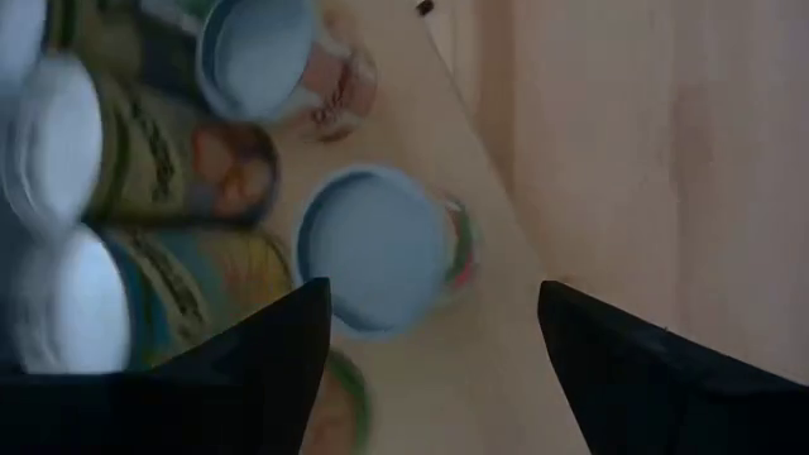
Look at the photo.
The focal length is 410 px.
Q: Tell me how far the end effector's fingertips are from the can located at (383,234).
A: 0.050 m
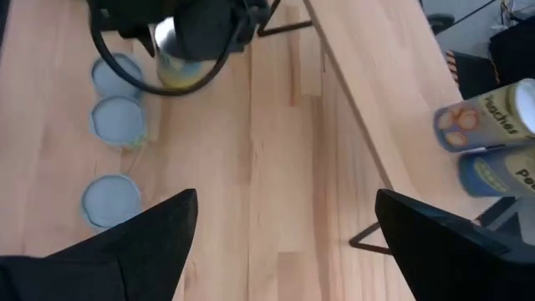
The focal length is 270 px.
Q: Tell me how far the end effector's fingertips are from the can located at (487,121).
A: 0.332 m
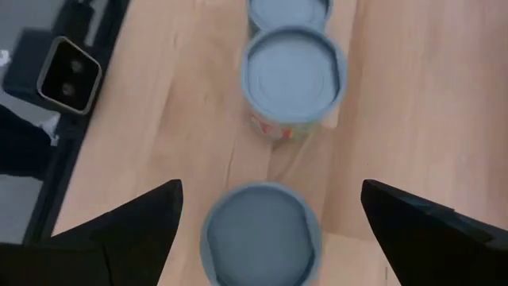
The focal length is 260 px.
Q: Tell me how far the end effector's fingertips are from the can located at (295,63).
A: 0.087 m
